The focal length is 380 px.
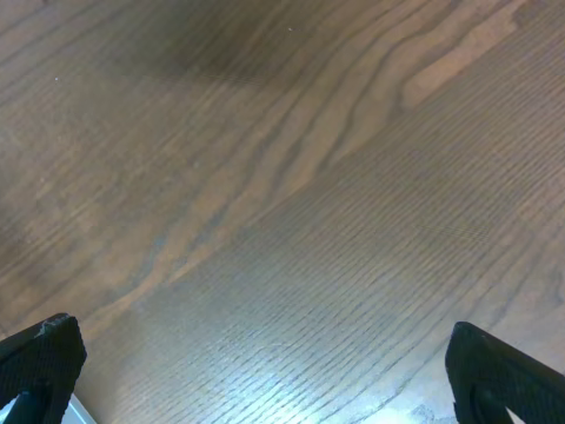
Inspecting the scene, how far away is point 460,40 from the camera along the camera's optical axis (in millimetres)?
289

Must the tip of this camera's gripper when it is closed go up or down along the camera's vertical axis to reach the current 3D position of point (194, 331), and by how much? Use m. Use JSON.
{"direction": "down", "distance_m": 0.056}

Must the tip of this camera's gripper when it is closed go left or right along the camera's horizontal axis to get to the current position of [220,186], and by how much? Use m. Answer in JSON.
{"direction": "left", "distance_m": 0.041}

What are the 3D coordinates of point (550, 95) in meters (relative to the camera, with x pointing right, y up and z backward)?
(0.195, 0.085, -0.289)

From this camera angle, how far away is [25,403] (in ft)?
0.253

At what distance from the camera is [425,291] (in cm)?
28.7

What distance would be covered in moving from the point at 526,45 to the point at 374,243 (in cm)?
18.3

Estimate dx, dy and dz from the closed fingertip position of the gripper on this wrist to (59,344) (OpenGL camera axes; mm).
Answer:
(-46, 4, 10)

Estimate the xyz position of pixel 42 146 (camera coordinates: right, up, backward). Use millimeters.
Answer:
(-187, 51, -286)

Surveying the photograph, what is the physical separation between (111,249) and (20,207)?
0.080 m

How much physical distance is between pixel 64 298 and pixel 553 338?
1.204 ft

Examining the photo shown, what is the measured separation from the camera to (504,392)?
0.076 meters

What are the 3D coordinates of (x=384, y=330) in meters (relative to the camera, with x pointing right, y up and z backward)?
(0.075, -0.087, -0.287)

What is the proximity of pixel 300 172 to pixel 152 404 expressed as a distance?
210 millimetres

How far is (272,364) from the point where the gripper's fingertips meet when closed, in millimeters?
208

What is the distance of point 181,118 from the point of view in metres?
0.287

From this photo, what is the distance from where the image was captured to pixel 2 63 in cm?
28.6

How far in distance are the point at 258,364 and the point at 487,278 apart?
18.1 centimetres

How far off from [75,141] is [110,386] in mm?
191

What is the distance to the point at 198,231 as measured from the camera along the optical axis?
0.939 ft

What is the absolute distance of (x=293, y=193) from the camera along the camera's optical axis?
0.942 ft

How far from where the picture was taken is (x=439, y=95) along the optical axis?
288mm
